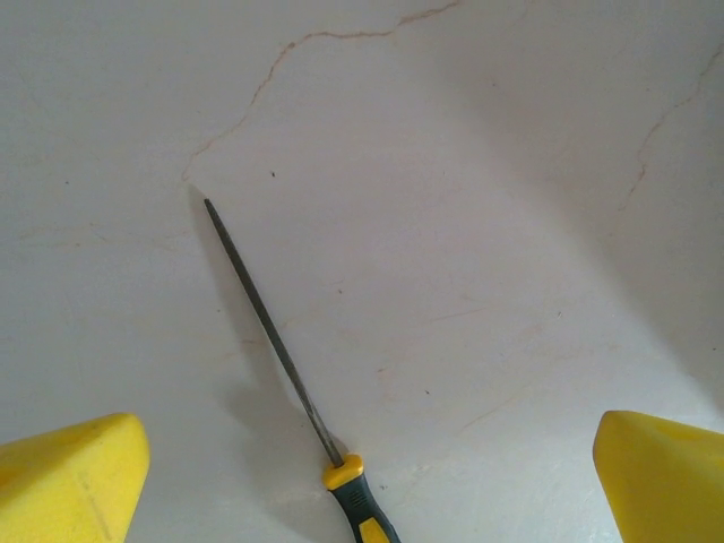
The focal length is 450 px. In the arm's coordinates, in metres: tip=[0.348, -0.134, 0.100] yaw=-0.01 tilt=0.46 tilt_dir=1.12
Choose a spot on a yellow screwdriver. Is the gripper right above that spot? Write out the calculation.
Yellow screwdriver: pixel (277, 339)
Going straight down, the gripper lands at: (326, 353)
Offset right in the image ≈ -0.019 m
Offset up in the image ≈ 0.007 m
Image right, in the arm's axes = (cos(yaw), sin(yaw)) = (cos(-0.01), sin(-0.01)) = (1.000, -0.010)
Image up, in the arm's axes = (-sin(yaw), cos(yaw)) = (0.010, 1.000)
Move = offset right * image right + offset up * image up = -0.019 * (1.000, -0.010) + 0.007 * (0.010, 1.000) = (-0.019, 0.007) m
New position = tip + move = (0.348, -0.134) + (-0.019, 0.007) = (0.329, -0.127) m
Distance to move = sqrt((-0.019)^2 + 0.007^2) = 0.02025 m
Lined up (within 0.02 m)? 0.02025 >= 0.02, so no
